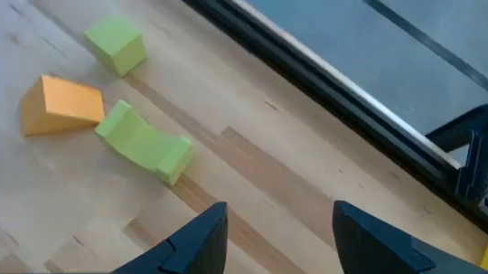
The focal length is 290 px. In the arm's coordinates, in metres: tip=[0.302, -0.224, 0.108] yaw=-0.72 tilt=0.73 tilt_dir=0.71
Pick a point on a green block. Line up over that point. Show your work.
Green block: pixel (115, 37)
Going straight down, the gripper lands at: (249, 243)
Gap right in the image ≈ -0.110 m
Gap up in the image ≈ 0.145 m
Image right, in the arm's axes = (cos(yaw), sin(yaw)) = (cos(-0.72), sin(-0.72)) = (0.752, -0.659)
Image up, in the arm's axes = (-sin(yaw), cos(yaw)) = (0.659, 0.752)
Move = gap right × image right + gap up × image up = -0.110 × (0.752, -0.659) + 0.145 × (0.659, 0.752) = (0.013, 0.182) m
Goal = tip + move = (0.302, -0.224) + (0.013, 0.182) = (0.315, -0.042) m
Distance to move = √(0.013² + 0.182²) = 0.182 m
Lined up to begin with (within 0.02 m)? 0.182 ≥ 0.02, so no
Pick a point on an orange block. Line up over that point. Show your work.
Orange block: pixel (61, 103)
Going straight down, the gripper lands at: (249, 243)
Gap right in the image ≈ -0.139 m
Gap up in the image ≈ 0.089 m
Image right, in the arm's axes = (cos(yaw), sin(yaw)) = (cos(-0.72), sin(-0.72)) = (0.752, -0.659)
Image up, in the arm's axes = (-sin(yaw), cos(yaw)) = (0.659, 0.752)
Move = gap right × image right + gap up × image up = -0.139 × (0.752, -0.659) + 0.089 × (0.659, 0.752) = (-0.046, 0.159) m
Goal = tip + move = (0.302, -0.224) + (-0.046, 0.159) = (0.256, -0.065) m
Distance to move = √((-0.046)² + 0.159²) = 0.166 m
Lined up to begin with (within 0.02 m)? 0.166 ≥ 0.02, so no
